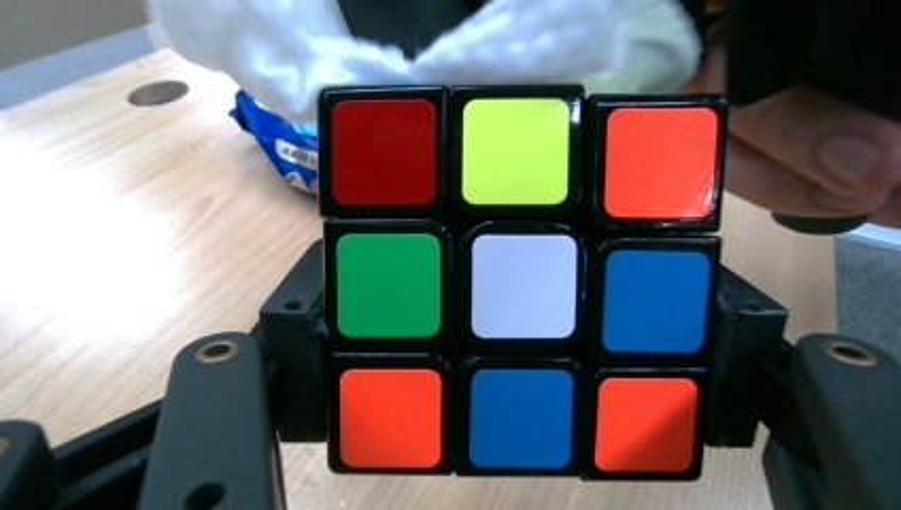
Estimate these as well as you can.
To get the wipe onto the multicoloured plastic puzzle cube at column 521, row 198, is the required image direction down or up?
down

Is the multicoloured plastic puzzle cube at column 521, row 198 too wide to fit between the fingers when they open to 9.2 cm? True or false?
False.

